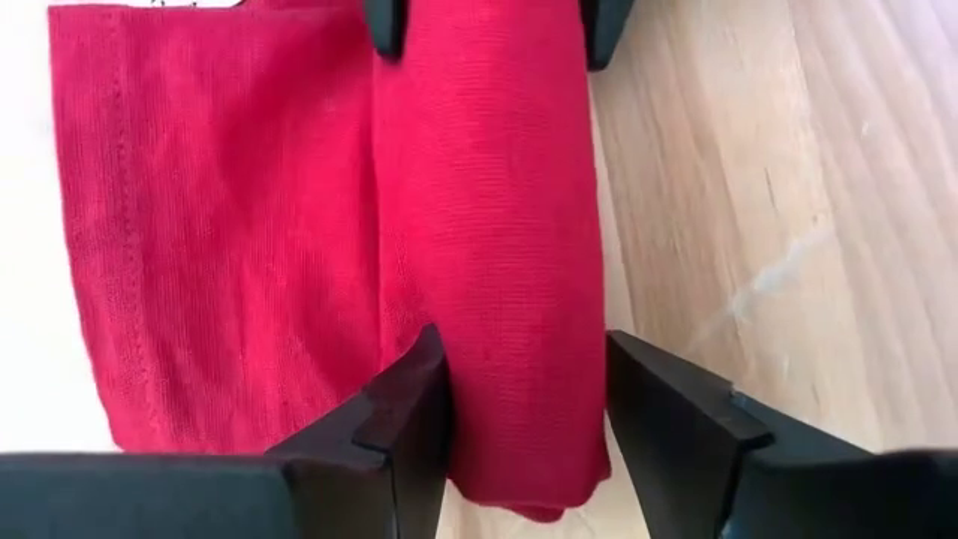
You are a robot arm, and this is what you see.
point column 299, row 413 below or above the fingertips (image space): Below.
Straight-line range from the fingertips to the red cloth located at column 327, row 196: 6.0 cm.
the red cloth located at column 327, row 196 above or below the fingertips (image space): Above.
